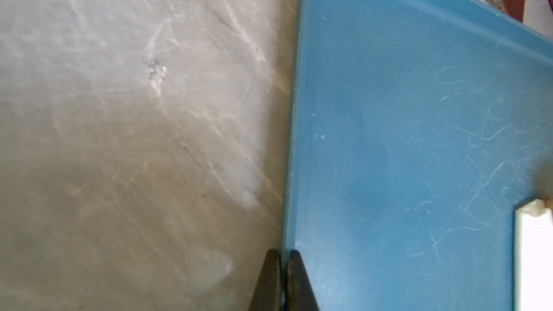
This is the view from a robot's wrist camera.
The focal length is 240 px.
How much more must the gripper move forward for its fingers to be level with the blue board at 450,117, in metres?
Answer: Counting only the direction the gripper points, the blue board at 450,117 is ahead of the jaw tips by 0.066 m.
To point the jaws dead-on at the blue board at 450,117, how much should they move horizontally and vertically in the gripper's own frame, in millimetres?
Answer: In the gripper's own frame, pointing the fingers straight at the blue board at 450,117 calls for a shift of 99 mm to the right and 28 mm up.
